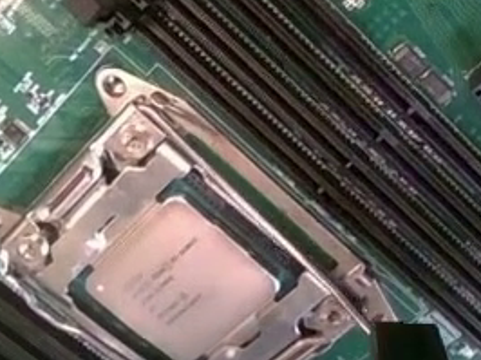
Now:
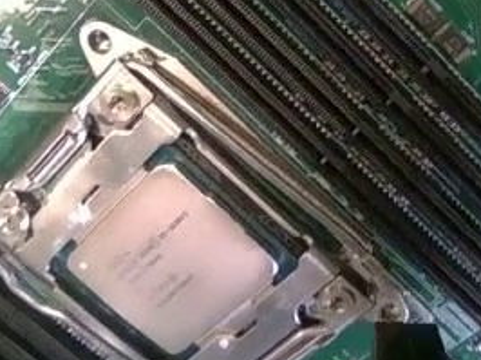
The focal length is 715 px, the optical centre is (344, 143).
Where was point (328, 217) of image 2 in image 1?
[324, 240]
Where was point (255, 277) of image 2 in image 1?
[259, 294]
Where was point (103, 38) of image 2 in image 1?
[118, 83]
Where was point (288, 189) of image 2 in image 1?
[288, 215]
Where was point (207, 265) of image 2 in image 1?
[214, 284]
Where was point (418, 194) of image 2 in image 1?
[405, 218]
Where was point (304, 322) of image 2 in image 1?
[303, 333]
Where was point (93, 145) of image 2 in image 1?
[108, 180]
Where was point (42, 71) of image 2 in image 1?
[60, 112]
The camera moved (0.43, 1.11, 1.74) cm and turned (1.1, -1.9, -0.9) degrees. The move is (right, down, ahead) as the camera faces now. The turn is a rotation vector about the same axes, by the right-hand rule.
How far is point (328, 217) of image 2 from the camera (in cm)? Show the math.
Same point in image 1: (324, 240)
Lens distortion: small
With the camera's turn undone = (324, 240) rotated by (-1.1, 1.9, 0.9) degrees = (346, 254)
Disparity in y = 254 - 217 = 37 px
Pixels from centre = 254 - 143 = 111 px
Depth = (focal length * move down - pixels from centre * move ahead) / disparity = (715 * 1.11 - 111 * 1.74) / 37 = (793.65 - 193.14) / 37 = 600.51 / 37 = 16.2 cm
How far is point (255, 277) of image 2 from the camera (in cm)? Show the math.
Same point in image 1: (259, 294)
Lens distortion: small
With the camera's turn undone = (259, 294) rotated by (-1.1, 1.9, 0.9) degrees = (280, 307)
Disparity in y = 307 - 277 = 30 px
Pixels from centre = 307 - 143 = 164 px
Depth = (focal length * move down - pixels from centre * move ahead) / disparity = (715 * 1.11 - 164 * 1.74) / 30 = (793.65 - 285.36) / 30 = 508.29 / 30 = 16.9 cm
